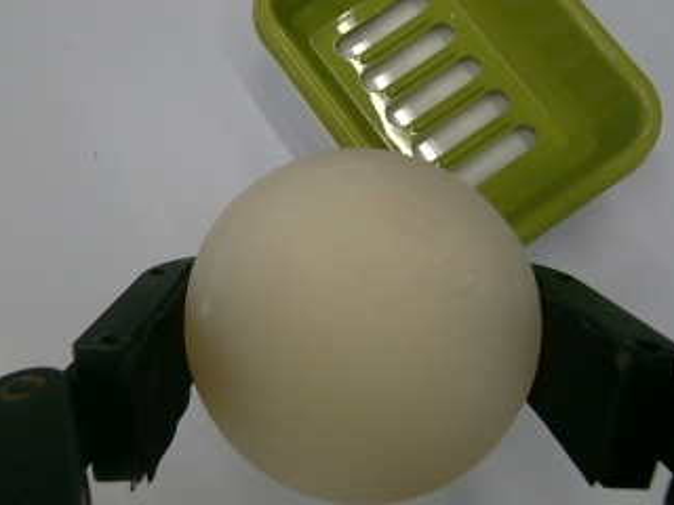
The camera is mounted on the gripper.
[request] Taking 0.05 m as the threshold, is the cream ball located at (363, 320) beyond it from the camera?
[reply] Yes
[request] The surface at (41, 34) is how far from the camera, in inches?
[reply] 7.6 in
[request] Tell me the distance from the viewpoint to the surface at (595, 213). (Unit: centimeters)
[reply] 18.4 cm
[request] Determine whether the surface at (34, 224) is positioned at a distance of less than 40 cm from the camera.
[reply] Yes
